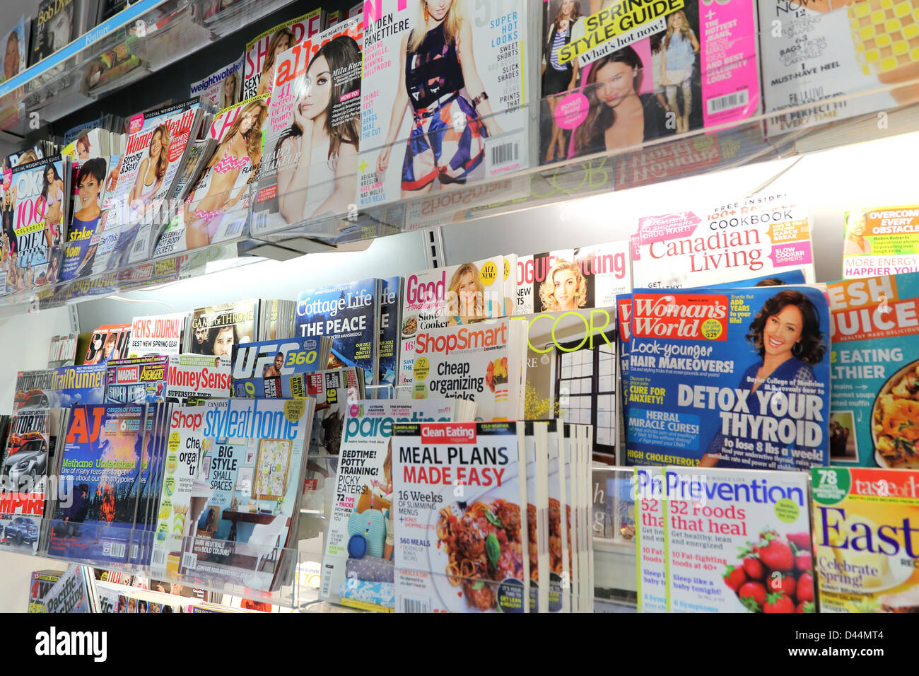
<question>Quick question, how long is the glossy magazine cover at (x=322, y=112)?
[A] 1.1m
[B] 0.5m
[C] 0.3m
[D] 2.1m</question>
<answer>[C]</answer>
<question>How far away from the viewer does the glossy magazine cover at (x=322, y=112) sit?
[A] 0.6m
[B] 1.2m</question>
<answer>[B]</answer>
